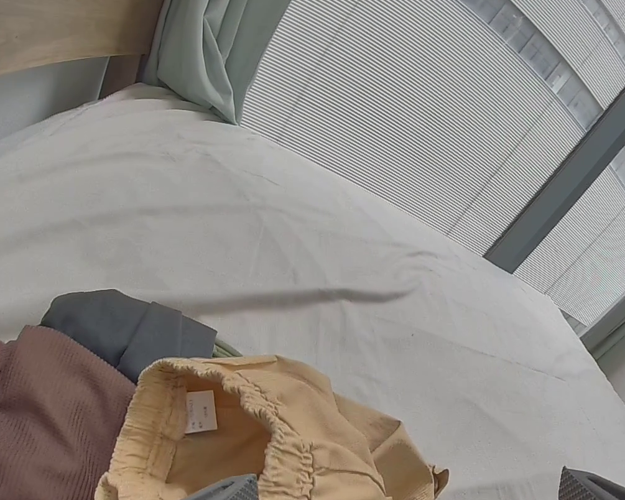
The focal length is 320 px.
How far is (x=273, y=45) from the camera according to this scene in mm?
967

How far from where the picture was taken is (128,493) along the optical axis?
0.141 m

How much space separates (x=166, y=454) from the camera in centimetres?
19.3

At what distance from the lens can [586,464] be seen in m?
0.383

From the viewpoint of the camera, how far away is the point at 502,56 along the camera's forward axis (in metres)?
0.981

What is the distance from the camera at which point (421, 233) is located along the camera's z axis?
1042 mm

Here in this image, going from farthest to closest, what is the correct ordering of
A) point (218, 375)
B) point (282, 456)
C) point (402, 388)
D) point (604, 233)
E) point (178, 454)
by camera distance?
point (604, 233), point (402, 388), point (178, 454), point (218, 375), point (282, 456)

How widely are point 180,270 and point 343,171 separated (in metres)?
0.899

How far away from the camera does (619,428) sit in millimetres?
577

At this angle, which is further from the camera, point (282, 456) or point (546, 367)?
point (546, 367)

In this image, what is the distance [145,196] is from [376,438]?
1.503 feet

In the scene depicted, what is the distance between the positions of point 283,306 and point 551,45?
136.6 cm

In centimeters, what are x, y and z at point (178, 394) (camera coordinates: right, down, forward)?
(-10.3, 9.9, 22.1)

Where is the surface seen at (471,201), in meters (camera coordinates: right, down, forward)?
(0.662, -0.229, 1.281)

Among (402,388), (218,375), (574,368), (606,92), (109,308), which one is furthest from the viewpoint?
(606,92)

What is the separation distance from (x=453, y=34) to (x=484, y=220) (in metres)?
0.787

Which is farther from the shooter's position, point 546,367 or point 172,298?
point 546,367

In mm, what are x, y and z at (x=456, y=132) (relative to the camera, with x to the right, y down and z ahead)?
(515, -468, 1132)

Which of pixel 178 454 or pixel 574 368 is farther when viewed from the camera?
pixel 574 368

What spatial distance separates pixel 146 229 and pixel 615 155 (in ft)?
5.378

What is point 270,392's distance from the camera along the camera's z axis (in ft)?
0.614

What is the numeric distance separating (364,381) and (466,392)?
202 millimetres

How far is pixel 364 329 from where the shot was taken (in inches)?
18.26
